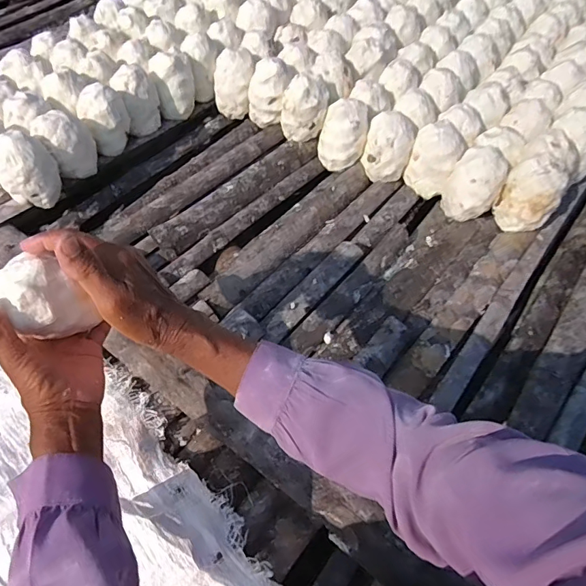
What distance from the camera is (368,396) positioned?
0.357m

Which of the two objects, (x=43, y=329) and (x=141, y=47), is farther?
(x=141, y=47)

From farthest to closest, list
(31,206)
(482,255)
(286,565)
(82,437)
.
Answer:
(482,255) → (31,206) → (286,565) → (82,437)

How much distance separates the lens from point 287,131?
2.717ft

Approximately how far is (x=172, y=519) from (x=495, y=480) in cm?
33.7

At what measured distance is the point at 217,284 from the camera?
0.665 meters

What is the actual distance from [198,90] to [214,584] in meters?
0.800

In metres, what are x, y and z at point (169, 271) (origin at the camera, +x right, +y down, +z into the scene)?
(-0.194, -0.032, 0.676)

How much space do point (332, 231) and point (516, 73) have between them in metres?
0.445

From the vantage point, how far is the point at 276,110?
0.825m

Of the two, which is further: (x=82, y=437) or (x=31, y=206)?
(x=31, y=206)

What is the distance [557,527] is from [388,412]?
0.131 meters

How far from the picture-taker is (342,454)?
35.4cm

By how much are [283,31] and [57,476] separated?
890 mm

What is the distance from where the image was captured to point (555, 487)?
0.258 meters

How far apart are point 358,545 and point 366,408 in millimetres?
188

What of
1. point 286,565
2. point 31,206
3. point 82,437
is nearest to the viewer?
point 82,437

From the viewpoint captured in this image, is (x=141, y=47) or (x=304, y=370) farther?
(x=141, y=47)

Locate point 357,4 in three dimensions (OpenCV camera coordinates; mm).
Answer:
(116, -567, 966)

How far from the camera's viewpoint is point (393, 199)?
2.681 ft

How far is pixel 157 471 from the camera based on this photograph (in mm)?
476

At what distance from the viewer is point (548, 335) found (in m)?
0.678

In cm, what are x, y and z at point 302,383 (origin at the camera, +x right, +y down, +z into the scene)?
(0.5, 7.3, 36.0)
